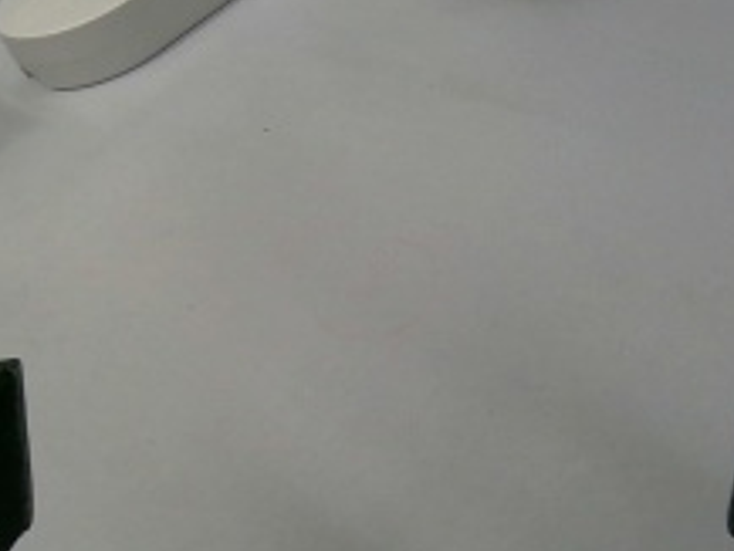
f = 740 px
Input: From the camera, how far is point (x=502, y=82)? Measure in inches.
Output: Maybe 11.0 in.
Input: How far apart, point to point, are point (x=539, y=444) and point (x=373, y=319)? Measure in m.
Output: Just about 0.062 m.
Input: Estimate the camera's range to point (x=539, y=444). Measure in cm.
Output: 17.8 cm, roughly.
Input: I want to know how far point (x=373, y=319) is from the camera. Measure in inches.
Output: It's roughly 8.5 in from the lens.
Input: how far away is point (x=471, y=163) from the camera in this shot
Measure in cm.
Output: The camera is 25.2 cm from point (x=471, y=163).
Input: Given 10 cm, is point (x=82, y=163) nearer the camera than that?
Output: nope
